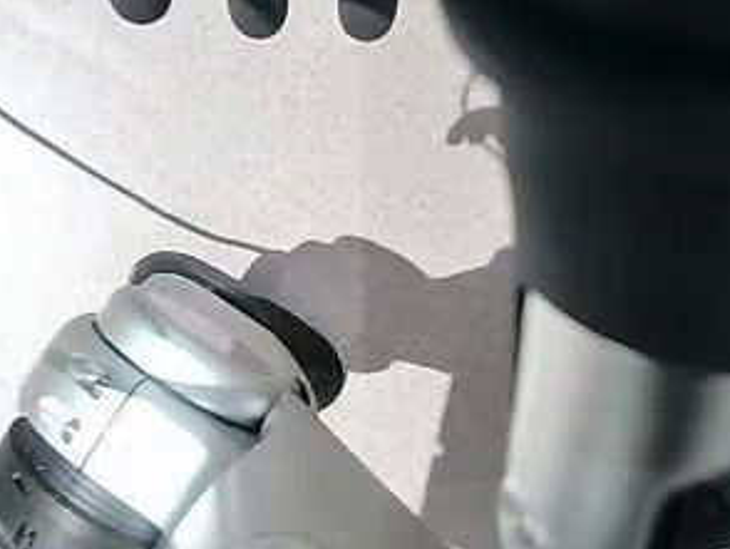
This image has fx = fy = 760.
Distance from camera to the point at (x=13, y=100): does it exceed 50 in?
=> No.
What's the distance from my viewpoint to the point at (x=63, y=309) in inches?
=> 23.4 in.
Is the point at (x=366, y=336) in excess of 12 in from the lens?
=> Yes.
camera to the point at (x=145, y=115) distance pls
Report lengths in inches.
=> 24.1 in.
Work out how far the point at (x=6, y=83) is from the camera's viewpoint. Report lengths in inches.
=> 22.8 in.
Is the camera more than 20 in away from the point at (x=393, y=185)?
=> Yes.
